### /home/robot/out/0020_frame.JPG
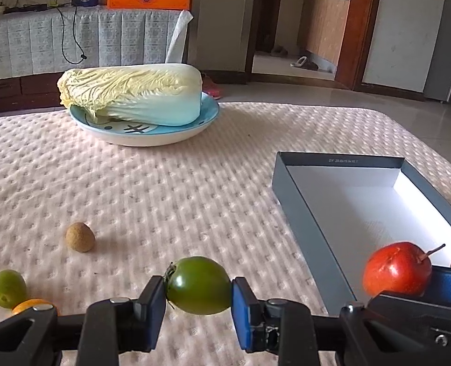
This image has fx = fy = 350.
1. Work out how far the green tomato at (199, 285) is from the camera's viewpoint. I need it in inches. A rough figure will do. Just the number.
6
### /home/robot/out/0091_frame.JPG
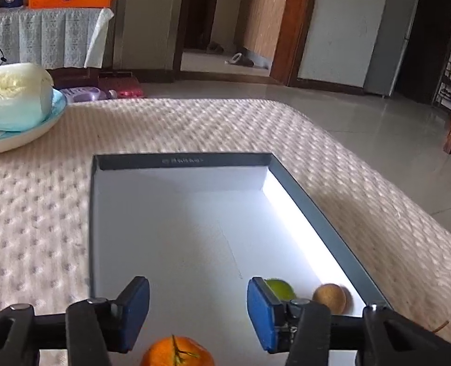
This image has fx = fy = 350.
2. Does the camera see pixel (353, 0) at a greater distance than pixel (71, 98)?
yes
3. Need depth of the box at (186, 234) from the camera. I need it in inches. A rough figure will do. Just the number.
11
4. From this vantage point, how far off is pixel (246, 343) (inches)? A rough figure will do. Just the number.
8
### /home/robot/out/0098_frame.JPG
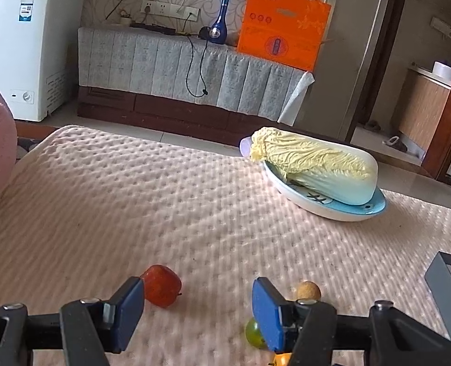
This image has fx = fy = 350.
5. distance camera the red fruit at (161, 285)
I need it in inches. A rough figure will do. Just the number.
10
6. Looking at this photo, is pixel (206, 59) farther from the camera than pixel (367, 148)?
no
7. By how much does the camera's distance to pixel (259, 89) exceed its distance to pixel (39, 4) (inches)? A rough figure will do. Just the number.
18
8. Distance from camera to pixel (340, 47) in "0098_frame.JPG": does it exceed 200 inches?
no
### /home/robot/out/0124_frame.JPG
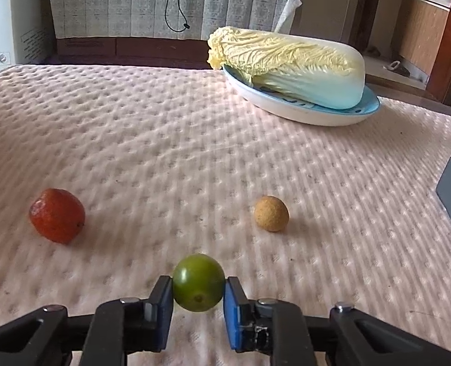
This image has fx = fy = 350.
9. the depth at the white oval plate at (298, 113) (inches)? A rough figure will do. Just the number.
14
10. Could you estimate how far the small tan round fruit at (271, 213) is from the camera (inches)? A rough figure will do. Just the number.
9
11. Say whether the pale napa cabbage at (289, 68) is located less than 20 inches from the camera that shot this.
yes
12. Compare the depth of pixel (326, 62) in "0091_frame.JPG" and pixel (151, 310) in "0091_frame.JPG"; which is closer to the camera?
pixel (151, 310) in "0091_frame.JPG"
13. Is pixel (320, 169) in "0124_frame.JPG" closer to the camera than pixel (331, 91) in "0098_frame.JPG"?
yes
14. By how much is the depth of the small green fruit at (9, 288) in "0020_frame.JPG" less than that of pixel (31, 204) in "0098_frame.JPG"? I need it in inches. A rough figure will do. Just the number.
5
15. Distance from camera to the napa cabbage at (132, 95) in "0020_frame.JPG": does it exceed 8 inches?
yes
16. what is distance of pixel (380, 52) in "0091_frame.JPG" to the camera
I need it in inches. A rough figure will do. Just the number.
113
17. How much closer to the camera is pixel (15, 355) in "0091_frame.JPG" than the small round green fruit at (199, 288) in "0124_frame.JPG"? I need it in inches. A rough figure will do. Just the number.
3
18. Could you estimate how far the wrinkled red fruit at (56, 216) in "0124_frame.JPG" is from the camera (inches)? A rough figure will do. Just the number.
7
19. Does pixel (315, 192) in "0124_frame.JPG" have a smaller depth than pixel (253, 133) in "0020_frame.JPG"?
yes
